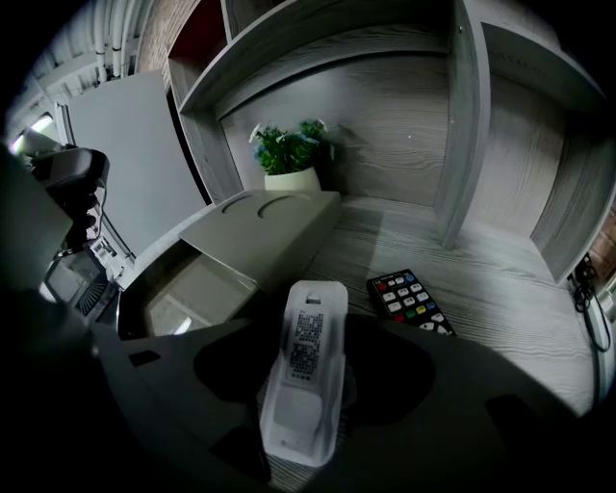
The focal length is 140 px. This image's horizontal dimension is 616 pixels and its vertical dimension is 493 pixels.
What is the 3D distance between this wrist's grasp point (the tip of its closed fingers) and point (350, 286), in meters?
0.064

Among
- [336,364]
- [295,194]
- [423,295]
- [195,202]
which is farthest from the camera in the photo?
[195,202]

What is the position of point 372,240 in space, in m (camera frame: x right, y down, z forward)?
(0.087, -0.007, 0.196)

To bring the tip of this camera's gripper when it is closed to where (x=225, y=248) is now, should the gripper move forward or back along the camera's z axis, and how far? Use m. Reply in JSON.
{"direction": "forward", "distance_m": 0.043}

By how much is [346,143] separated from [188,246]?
369mm

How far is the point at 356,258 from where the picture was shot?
0.176 metres

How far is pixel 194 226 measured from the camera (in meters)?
0.220

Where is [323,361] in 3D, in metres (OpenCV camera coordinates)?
(0.008, 0.072, 0.076)

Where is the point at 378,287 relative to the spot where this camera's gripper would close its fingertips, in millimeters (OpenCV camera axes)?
(69, -14, 19)

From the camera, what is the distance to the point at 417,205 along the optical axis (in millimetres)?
254

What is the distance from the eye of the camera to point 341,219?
25.3cm

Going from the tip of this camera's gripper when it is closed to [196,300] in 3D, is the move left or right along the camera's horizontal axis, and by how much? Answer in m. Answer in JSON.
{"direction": "left", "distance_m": 0.140}

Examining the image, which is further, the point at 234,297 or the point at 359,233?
the point at 359,233

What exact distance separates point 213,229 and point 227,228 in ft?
0.102

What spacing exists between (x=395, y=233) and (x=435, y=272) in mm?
82

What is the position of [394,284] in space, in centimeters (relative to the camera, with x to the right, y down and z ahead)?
(7.8, 3.7, 12.4)

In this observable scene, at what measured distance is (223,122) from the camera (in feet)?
1.172

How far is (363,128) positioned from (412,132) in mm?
89

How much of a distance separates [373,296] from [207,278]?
0.212 metres

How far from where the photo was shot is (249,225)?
0.182 meters

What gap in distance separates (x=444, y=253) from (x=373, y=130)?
0.783 ft

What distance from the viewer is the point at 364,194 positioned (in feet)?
1.012

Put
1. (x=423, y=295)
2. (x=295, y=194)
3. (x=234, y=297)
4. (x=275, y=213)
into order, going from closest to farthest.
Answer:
1. (x=423, y=295)
2. (x=234, y=297)
3. (x=275, y=213)
4. (x=295, y=194)

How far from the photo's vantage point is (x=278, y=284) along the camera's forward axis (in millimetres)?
130

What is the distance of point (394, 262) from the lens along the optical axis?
0.526 ft

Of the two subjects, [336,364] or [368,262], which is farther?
[368,262]

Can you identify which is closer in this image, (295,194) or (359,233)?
(359,233)
